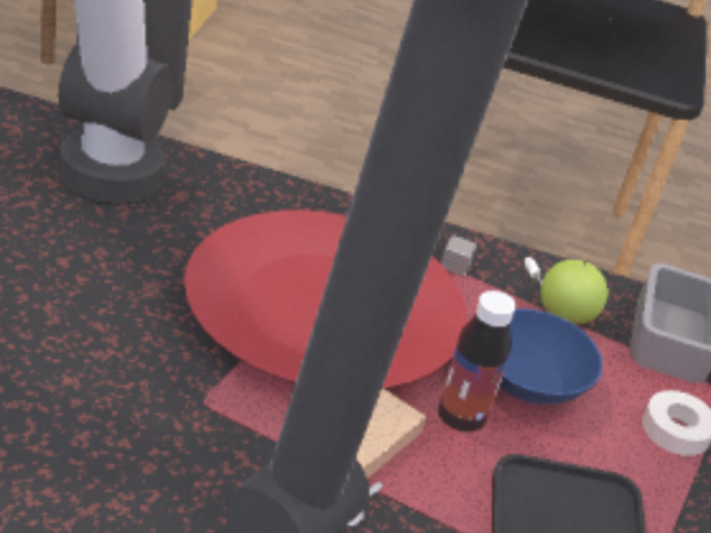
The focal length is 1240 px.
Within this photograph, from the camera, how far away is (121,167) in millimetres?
1251

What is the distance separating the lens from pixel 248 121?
103.47 inches

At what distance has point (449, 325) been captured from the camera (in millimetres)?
1172

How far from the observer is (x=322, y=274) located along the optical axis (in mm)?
1219

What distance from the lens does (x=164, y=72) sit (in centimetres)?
122.2

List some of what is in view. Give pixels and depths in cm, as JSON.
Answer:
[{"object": "bowl", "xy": [549, 358], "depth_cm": 117.1}, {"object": "bottle", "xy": [477, 363], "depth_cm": 103.2}, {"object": "tray", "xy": [679, 314], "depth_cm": 127.5}]

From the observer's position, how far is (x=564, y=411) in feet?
3.69

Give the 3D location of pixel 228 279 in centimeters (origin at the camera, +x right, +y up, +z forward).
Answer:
(-11.8, -1.3, 117.7)

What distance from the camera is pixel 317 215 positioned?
4.183 ft

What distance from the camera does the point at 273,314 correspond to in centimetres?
115.5
